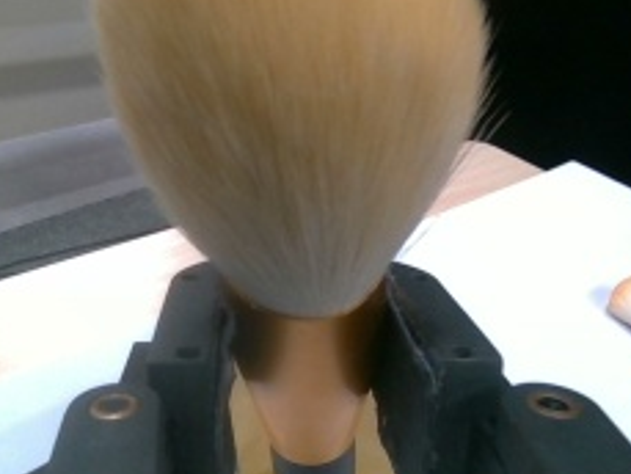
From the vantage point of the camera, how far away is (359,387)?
0.098 m

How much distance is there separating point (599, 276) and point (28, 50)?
4.020 feet

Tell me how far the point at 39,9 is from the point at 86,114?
265mm

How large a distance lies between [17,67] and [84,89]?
0.540ft

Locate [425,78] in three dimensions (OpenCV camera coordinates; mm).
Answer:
(11, -17, 66)

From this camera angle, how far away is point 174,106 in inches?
2.60

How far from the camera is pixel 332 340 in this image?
89mm

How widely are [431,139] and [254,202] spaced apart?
0.070ft

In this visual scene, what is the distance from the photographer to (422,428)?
7.8cm

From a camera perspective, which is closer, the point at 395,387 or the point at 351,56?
the point at 351,56

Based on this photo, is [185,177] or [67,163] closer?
[185,177]

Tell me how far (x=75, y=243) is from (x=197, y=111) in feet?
4.873

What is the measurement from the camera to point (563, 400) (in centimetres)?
7.2

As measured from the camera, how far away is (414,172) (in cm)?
7.3

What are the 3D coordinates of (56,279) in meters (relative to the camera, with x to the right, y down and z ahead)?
(-0.166, 0.027, 0.366)

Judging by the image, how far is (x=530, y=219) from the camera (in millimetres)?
489

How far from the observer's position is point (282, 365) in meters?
0.092

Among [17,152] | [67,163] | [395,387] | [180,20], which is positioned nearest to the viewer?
[180,20]

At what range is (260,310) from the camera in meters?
0.086

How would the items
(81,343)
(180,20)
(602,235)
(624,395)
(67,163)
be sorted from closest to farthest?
1. (180,20)
2. (81,343)
3. (624,395)
4. (602,235)
5. (67,163)

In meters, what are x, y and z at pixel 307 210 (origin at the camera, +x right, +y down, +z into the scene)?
(-0.001, -0.003, 0.071)

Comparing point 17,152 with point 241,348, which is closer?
point 241,348
